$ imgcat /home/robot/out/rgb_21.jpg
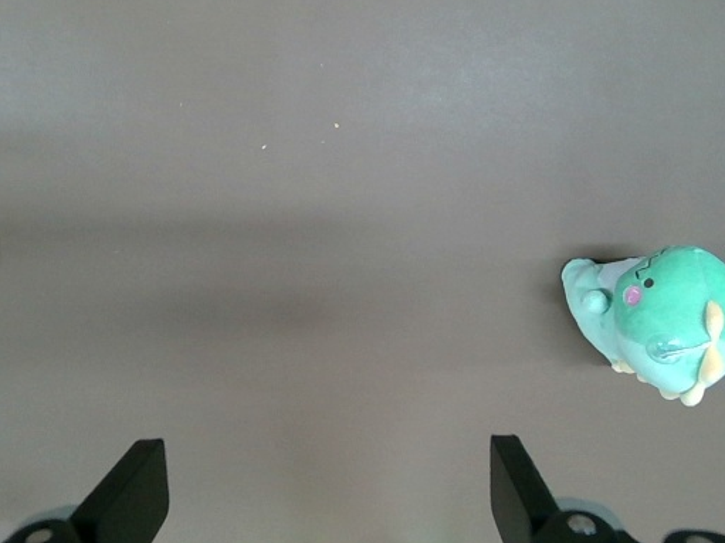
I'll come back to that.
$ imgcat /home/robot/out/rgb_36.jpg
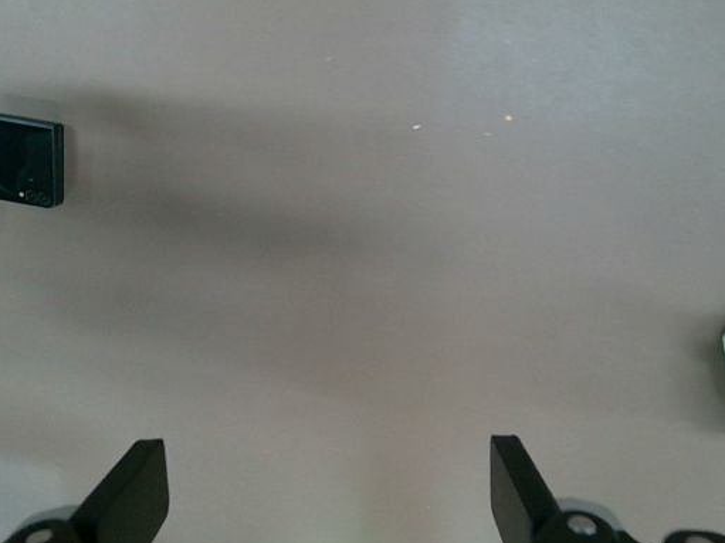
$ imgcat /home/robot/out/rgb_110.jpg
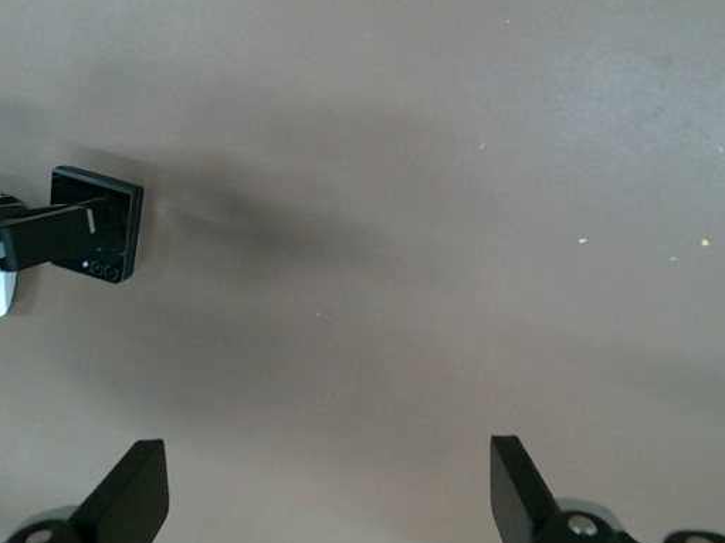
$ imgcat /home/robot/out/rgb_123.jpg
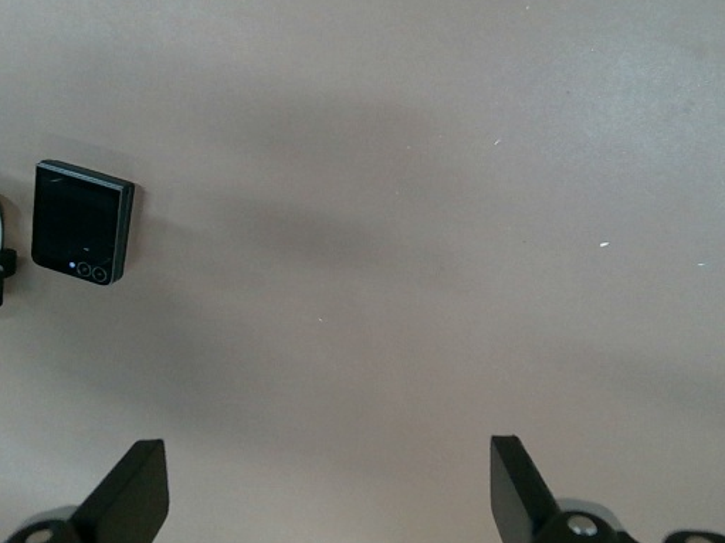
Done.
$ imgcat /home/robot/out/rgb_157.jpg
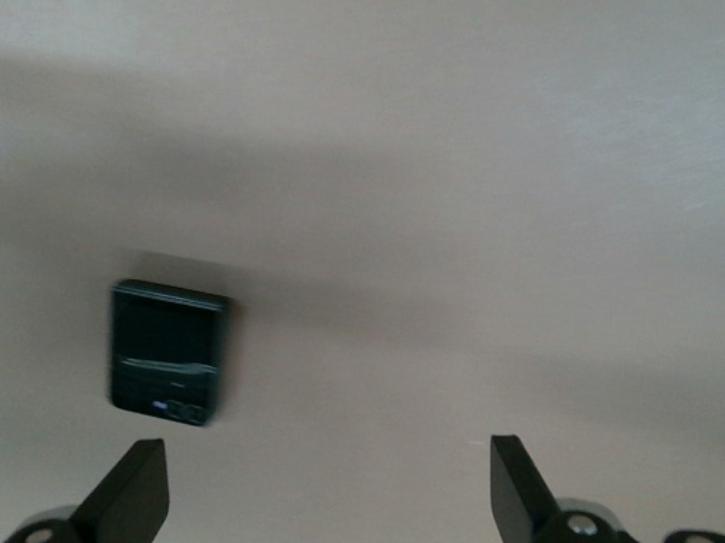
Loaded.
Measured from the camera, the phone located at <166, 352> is 0.337 metres away.
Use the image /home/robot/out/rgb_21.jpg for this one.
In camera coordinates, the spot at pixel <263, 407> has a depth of 0.655 metres.
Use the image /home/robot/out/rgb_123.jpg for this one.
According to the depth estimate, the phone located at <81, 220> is 0.411 metres from the camera.
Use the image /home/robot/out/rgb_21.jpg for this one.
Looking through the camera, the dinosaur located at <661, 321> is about 0.442 metres away.
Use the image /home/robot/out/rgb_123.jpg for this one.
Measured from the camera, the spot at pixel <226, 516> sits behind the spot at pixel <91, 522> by 0.373 metres.
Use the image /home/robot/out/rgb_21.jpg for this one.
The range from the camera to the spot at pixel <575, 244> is 0.598 metres.
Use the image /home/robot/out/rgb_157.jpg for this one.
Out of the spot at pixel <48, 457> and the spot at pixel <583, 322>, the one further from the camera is the spot at pixel <48, 457>.
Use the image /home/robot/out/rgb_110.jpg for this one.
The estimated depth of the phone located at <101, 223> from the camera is 0.433 metres.
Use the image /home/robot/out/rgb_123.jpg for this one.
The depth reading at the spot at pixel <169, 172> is 0.404 metres.
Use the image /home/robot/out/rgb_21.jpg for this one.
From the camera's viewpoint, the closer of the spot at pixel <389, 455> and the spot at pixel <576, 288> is the spot at pixel <576, 288>.
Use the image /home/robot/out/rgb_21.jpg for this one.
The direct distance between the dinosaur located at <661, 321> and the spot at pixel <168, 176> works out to 0.500 metres.
